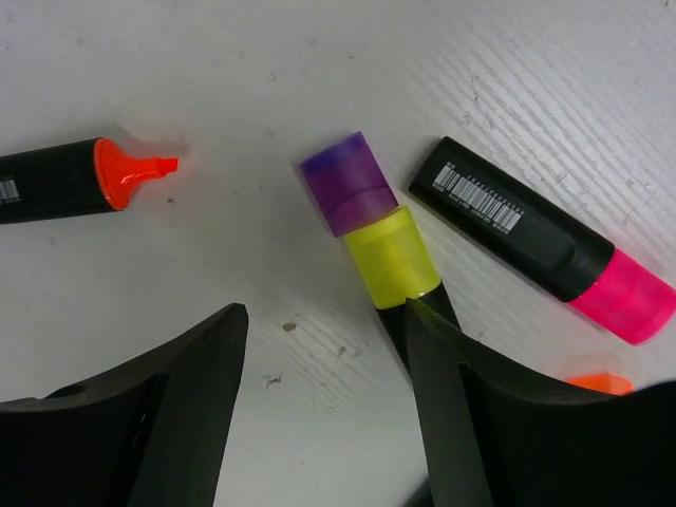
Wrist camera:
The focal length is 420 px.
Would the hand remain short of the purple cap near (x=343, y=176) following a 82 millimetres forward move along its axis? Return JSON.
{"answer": false}
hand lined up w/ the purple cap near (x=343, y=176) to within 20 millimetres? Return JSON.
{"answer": false}
